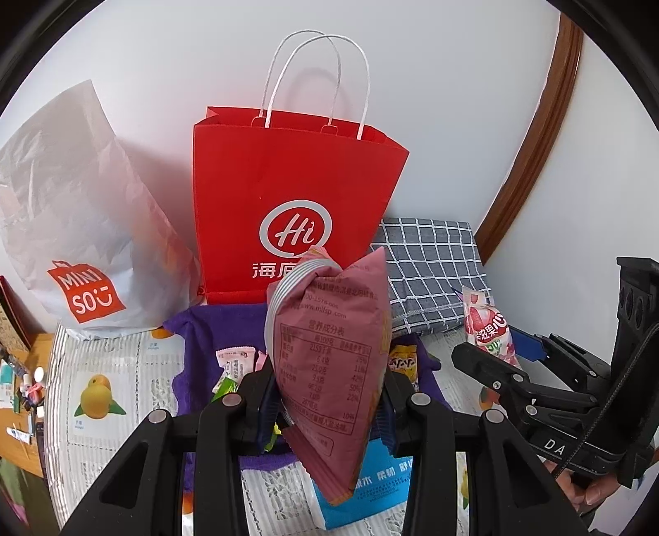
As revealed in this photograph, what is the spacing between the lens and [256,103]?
279mm

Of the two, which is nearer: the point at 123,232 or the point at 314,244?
the point at 123,232

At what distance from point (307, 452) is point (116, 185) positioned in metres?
0.255

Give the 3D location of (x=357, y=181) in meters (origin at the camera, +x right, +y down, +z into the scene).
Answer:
(0.030, -0.094, 0.265)

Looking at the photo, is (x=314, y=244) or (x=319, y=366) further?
(x=314, y=244)

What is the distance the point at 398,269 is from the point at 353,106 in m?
0.281

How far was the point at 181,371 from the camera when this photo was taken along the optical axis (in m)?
0.268

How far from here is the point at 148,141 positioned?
249mm

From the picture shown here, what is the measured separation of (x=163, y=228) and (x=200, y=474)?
30.4 cm

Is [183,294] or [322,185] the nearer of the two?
[322,185]

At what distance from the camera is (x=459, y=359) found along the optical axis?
0.445 ft

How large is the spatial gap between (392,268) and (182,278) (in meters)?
0.332

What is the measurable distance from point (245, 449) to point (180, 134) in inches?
14.17

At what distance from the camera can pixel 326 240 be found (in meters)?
0.312

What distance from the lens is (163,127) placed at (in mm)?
248

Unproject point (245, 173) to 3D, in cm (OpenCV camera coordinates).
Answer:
(-7.7, -8.9, 21.7)

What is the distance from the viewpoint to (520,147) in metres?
0.465

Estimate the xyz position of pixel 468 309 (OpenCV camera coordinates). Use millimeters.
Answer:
(104, 29, 169)

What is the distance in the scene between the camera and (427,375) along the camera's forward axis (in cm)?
33.1

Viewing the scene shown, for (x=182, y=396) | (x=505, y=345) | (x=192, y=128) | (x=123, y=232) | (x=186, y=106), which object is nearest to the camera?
(x=505, y=345)

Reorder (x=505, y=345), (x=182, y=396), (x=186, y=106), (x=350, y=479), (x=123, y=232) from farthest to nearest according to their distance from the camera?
(x=186, y=106)
(x=182, y=396)
(x=123, y=232)
(x=505, y=345)
(x=350, y=479)

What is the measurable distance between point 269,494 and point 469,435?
0.262 meters

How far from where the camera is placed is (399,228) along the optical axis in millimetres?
487
